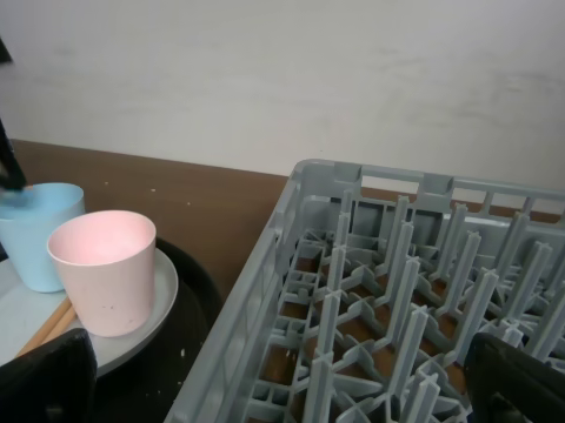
is the robot's hand on the left or right of the light-blue cup near x=46, y=200 in this shot? Answer: Right
Advancing 0.6 m: do the gripper fingertips stop short of the light-blue cup near x=46, y=200? Write 1 for yes and 0 for no. Answer: 0
